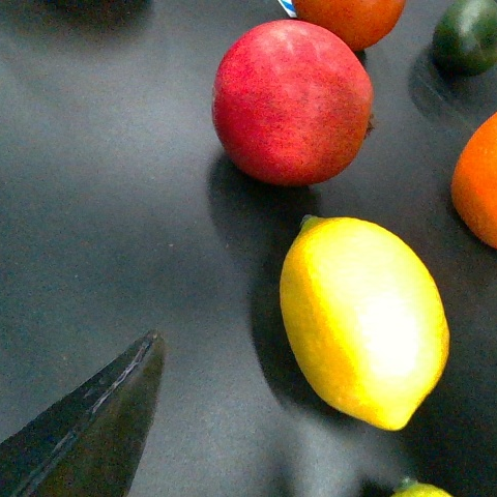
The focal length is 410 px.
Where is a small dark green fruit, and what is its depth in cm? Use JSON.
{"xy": [469, 32], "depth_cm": 31.4}
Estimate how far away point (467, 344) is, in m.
0.213
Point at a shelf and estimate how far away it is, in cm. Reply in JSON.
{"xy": [89, 206], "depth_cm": 18.2}
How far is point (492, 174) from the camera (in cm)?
22.3
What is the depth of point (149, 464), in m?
0.144
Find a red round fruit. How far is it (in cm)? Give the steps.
Pixel: (290, 98)
Edges: (271, 184), (311, 24)
Size in pixels = sqrt((311 - 271)**2 + (184 - 24)**2) = 165 px
Actual size ~ 7.0 cm
Depth = focal length * actual size / size in pixels = 410 * 7.0 / 165 = 17.4 cm
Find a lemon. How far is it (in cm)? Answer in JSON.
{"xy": [362, 321], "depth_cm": 14.0}
